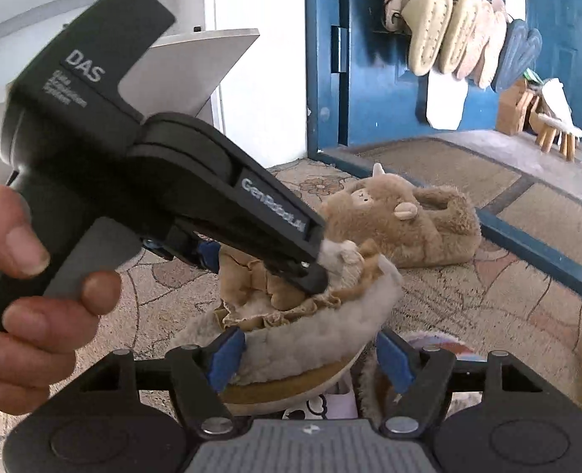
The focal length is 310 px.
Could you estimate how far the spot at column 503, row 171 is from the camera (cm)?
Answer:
About 81.8 cm.
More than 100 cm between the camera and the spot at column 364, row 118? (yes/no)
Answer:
No.
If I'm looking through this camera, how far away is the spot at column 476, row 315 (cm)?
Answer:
About 30.3 cm.
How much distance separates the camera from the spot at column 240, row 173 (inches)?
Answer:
About 3.9 in.
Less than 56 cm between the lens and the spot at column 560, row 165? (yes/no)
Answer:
No.
